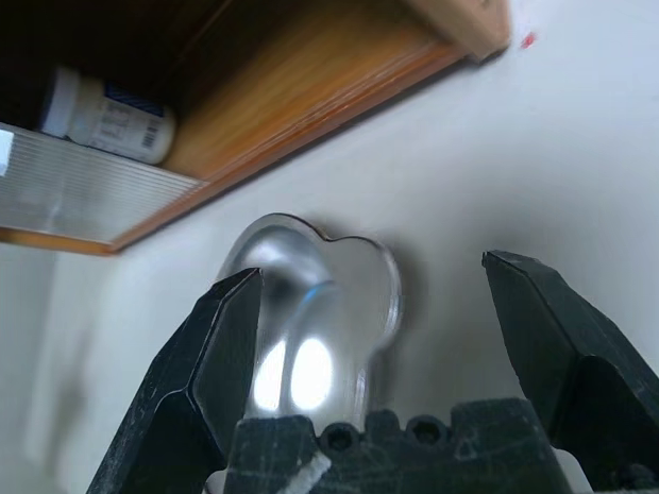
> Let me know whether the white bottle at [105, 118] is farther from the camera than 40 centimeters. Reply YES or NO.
NO.
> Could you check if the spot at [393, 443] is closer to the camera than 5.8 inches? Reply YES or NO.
YES.
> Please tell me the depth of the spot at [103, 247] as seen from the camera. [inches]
17.1 inches.
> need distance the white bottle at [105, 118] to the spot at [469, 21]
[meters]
0.219 meters.
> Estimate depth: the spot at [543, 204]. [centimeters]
13.8 centimeters.
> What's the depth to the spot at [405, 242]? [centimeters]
17.3 centimeters.
